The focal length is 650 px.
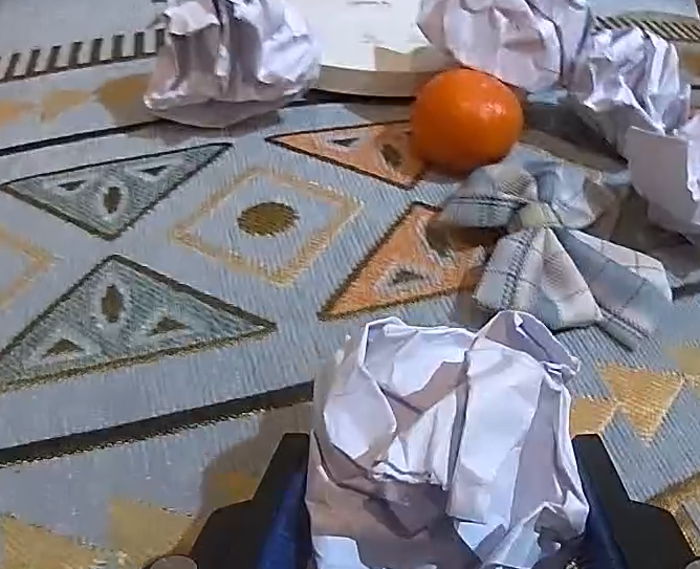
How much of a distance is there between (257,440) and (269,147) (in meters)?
0.118

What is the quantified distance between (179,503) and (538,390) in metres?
0.084

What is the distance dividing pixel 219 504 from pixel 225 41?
143mm

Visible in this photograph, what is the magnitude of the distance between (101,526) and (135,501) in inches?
0.40

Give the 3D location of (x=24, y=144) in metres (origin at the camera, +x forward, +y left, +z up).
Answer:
(0.220, 0.126, 0.052)

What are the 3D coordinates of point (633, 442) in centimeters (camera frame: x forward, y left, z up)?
(15.3, -7.3, -4.2)

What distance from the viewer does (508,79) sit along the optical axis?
0.224 meters

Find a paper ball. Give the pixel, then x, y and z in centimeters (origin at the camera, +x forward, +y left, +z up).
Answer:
(444, 466), at (9.1, -1.3, -2.7)

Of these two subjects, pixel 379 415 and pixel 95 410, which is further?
pixel 95 410

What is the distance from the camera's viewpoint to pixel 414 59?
0.253 meters

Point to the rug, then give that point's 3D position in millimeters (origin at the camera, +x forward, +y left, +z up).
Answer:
[25,257], at (182, 101, 8)

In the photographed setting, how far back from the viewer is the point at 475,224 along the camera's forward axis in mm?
194

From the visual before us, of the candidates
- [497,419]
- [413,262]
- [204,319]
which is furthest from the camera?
[413,262]

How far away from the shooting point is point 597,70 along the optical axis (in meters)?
0.220

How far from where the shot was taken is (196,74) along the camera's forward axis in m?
0.212

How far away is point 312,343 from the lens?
0.554 feet

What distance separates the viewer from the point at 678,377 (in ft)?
0.556

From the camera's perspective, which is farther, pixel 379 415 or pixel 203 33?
pixel 203 33

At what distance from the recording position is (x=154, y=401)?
15.2 centimetres
